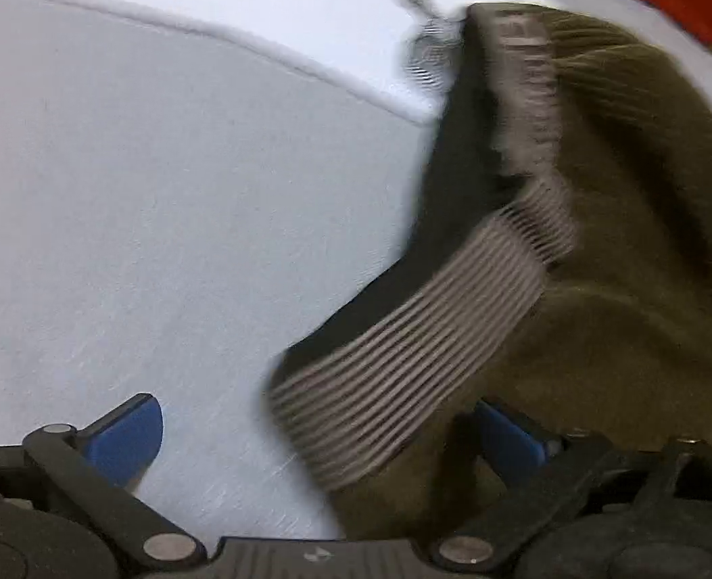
Work out which of point column 649, row 364 and point column 97, row 351 is closer to the camera.
Point column 97, row 351.
In this picture, how far from the camera is point column 33, row 423?
About 13.5 cm.
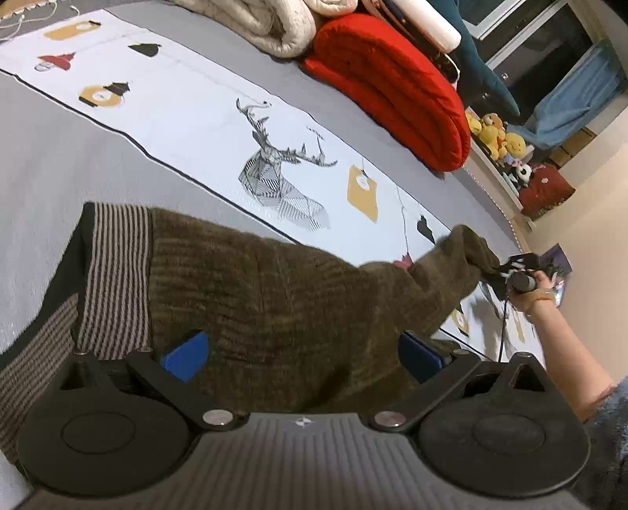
Work out which of point column 377, row 184 and point column 157, row 199 is closer to the camera.
Point column 157, row 199.
In this picture, how far from the camera is point column 77, row 125?
About 20.7 cm.
